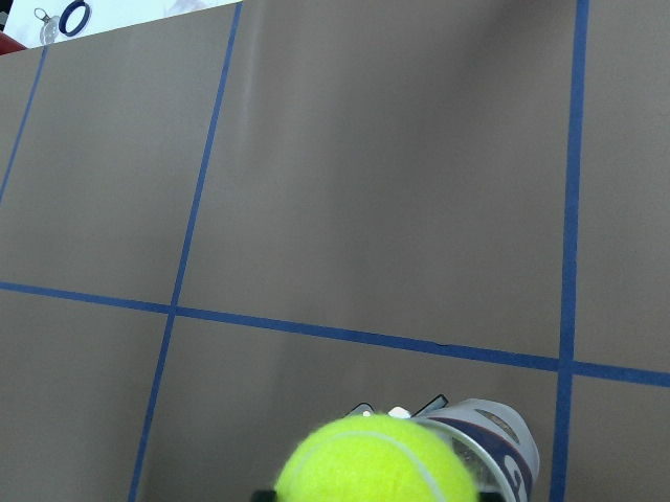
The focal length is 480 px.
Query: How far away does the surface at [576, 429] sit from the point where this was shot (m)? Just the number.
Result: 0.35
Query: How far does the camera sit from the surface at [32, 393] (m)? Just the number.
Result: 0.62
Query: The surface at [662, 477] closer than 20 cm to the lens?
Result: No
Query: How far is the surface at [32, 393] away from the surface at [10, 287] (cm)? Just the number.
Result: 17
